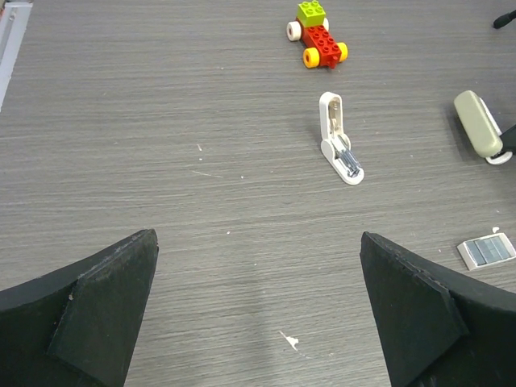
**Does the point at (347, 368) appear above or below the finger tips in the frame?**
In the frame, the point at (347, 368) is below the finger tips.

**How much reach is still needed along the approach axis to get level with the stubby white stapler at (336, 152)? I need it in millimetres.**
About 230 millimetres along the axis.

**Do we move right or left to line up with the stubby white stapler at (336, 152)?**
Right for the stubby white stapler at (336, 152).

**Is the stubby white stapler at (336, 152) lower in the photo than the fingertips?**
No.

